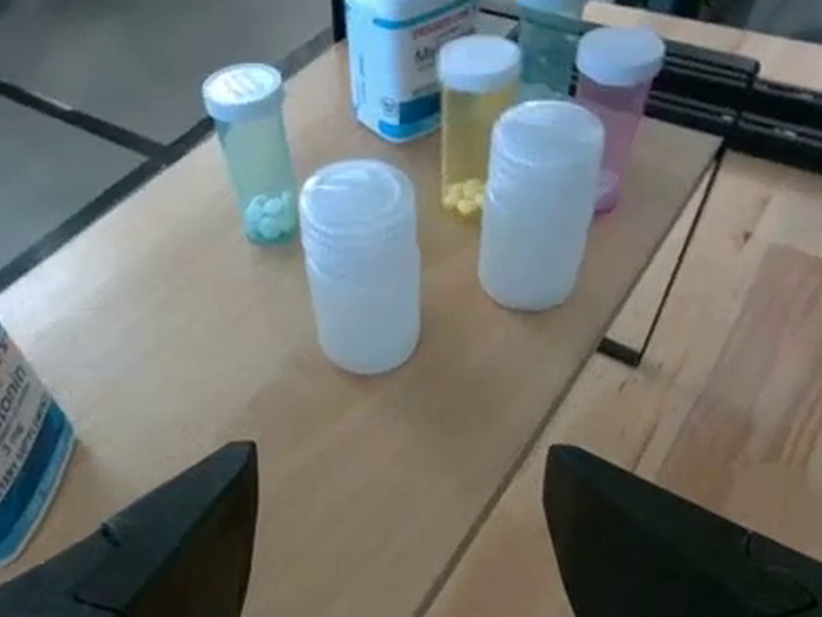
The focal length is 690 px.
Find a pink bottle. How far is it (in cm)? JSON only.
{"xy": [618, 49], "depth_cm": 22.2}
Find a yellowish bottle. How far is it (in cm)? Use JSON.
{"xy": [478, 58], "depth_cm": 21.0}
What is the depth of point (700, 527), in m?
0.075
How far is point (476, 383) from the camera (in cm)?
21.3
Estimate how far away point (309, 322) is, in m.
0.234
